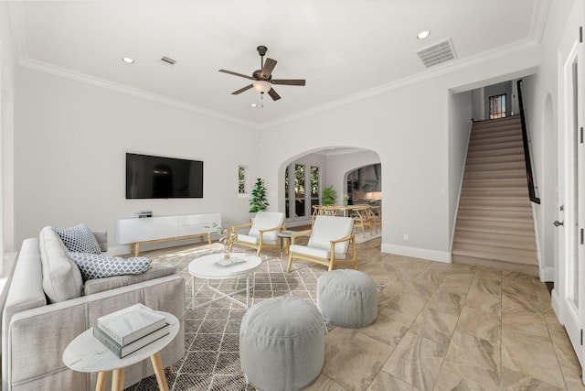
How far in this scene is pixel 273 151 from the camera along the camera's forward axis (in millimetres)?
7344

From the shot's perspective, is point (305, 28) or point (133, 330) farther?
point (305, 28)

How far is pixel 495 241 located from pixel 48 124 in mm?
7898

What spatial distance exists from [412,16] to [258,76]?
2064 mm

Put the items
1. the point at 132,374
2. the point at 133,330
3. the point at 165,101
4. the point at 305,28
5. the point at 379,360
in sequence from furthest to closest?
the point at 165,101 → the point at 305,28 → the point at 379,360 → the point at 132,374 → the point at 133,330

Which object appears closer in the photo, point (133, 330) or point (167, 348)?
point (133, 330)

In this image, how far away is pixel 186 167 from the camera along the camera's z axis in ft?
19.6

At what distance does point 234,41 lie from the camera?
3.50 meters

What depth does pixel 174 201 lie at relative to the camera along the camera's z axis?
19.0ft

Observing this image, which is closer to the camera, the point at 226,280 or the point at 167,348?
the point at 167,348

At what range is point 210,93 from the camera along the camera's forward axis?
5.36 metres

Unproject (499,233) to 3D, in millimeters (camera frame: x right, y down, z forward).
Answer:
(3657, 678, 4426)

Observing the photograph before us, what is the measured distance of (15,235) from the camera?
12.7 ft

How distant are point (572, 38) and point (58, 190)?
682 centimetres

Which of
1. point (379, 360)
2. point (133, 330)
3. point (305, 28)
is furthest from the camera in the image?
point (305, 28)

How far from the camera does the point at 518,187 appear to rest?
16.5 ft

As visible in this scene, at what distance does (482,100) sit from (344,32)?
7.34m

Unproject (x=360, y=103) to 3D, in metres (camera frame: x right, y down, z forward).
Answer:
(1.49, -2.00, 5.50)

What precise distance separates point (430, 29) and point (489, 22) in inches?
27.6

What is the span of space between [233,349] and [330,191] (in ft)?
28.5

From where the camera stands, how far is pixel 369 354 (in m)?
1.95

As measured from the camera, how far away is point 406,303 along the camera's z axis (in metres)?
2.83

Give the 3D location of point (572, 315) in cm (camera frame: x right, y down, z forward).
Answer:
(225, 96, 202)
